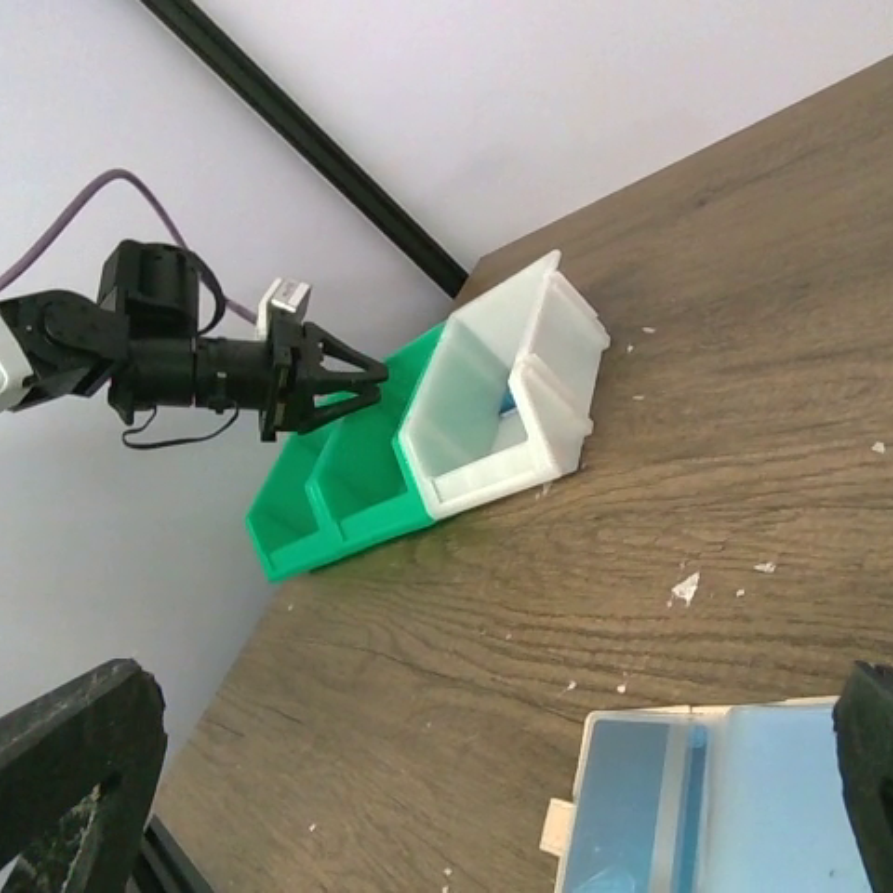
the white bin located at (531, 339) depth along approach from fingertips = 0.394 meters
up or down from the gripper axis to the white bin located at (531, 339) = Down
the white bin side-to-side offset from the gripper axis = Right by 0.022 meters
